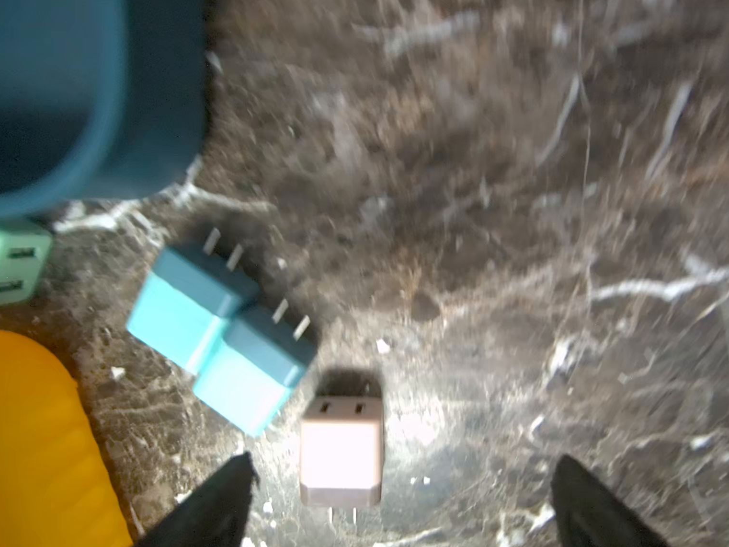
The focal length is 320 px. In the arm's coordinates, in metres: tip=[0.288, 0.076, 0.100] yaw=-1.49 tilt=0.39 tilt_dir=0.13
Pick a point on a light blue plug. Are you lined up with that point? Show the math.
Light blue plug: pixel (255, 368)
Going straight down, the gripper lands at: (404, 369)
Error right in the image ≈ -0.071 m
Error up in the image ≈ 0.009 m
Image right, in the arm's axes = (cos(yaw), sin(yaw)) = (cos(-1.49), sin(-1.49)) = (0.081, -0.997)
Image up, in the arm's axes = (-sin(yaw), cos(yaw)) = (0.997, 0.081)
Move = error right × image right + error up × image up = -0.071 × (0.081, -0.997) + 0.009 × (0.997, 0.081) = (0.003, 0.072) m
New position = tip + move = (0.288, 0.076) + (0.003, 0.072) = (0.291, 0.148) m
Distance to move = √(0.003² + 0.072²) = 0.072 m
Lined up (within 0.02 m)? 0.072 ≥ 0.02, so no
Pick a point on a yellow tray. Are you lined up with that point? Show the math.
Yellow tray: pixel (31, 508)
Going straight down, the gripper lands at: (404, 369)
Error right in the image ≈ -0.167 m
Error up in the image ≈ -0.047 m
Image right, in the arm's axes = (cos(yaw), sin(yaw)) = (cos(-1.49), sin(-1.49)) = (0.081, -0.997)
Image up, in the arm's axes = (-sin(yaw), cos(yaw)) = (0.997, 0.081)
Move = error right × image right + error up × image up = -0.167 × (0.081, -0.997) + (-0.047) × (0.997, 0.081) = (-0.060, 0.163) m
New position = tip + move = (0.288, 0.076) + (-0.060, 0.163) = (0.228, 0.239) m
Distance to move = √((-0.060)² + 0.163²) = 0.174 m
Lined up (within 0.02 m)? 0.174 ≥ 0.02, so no
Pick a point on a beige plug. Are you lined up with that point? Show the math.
Beige plug: pixel (341, 454)
Going straight down, the gripper lands at: (404, 369)
Error right in the image ≈ -0.031 m
Error up in the image ≈ -0.033 m
Image right, in the arm's axes = (cos(yaw), sin(yaw)) = (cos(-1.49), sin(-1.49)) = (0.081, -0.997)
Image up, in the arm's axes = (-sin(yaw), cos(yaw)) = (0.997, 0.081)
Move = error right × image right + error up × image up = -0.031 × (0.081, -0.997) + (-0.033) × (0.997, 0.081) = (-0.035, 0.028) m
New position = tip + move = (0.288, 0.076) + (-0.035, 0.028) = (0.253, 0.104) m
Distance to move = √((-0.035)² + 0.028²) = 0.045 m
Lined up (within 0.02 m)? 0.045 ≥ 0.02, so no
